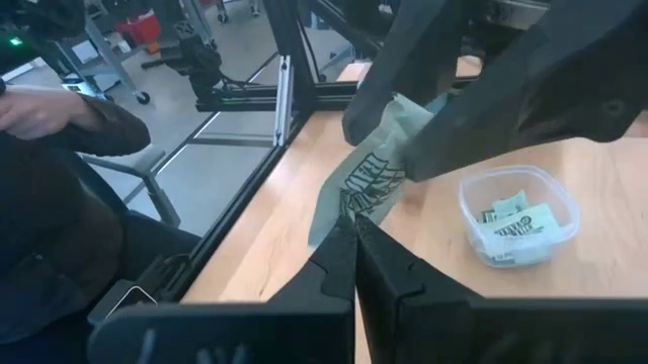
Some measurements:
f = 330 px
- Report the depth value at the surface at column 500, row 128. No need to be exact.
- That's 10 centimetres.
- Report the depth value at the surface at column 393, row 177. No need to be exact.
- That's 10 centimetres.
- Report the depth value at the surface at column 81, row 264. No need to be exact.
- That's 64 centimetres.
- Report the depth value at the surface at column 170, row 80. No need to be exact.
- That's 401 centimetres.
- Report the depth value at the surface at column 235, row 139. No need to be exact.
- That's 255 centimetres.
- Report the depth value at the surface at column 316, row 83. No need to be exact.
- That's 62 centimetres.
